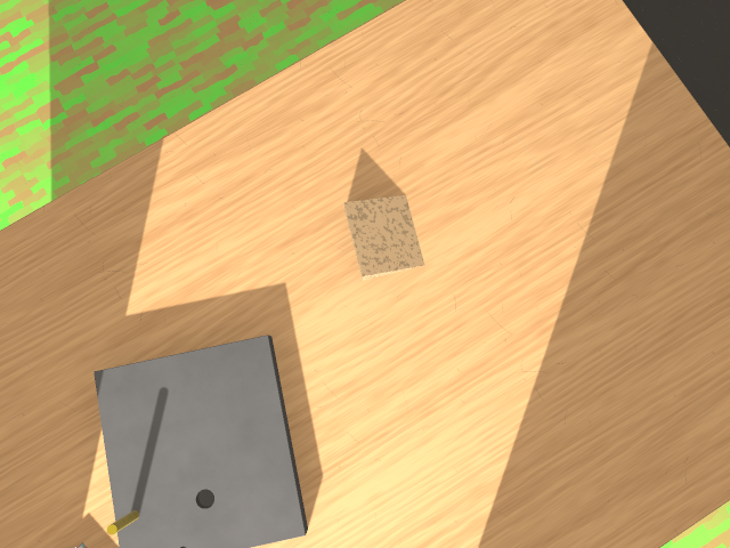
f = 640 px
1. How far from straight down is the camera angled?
9°.
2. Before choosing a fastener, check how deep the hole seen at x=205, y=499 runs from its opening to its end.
1.0 centimetres.
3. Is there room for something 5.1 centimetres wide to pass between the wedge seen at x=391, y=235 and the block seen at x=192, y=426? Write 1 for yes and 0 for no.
1
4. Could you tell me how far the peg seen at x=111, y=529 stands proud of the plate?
5.3 centimetres.
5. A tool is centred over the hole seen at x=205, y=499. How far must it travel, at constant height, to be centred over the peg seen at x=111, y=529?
6.3 centimetres.
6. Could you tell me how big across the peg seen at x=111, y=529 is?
0.8 centimetres.
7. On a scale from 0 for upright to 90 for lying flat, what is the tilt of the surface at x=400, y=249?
65°.
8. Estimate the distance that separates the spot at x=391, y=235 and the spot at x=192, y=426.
25.6 centimetres.
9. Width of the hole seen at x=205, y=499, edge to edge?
1.7 centimetres.
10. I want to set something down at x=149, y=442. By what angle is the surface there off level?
0°.
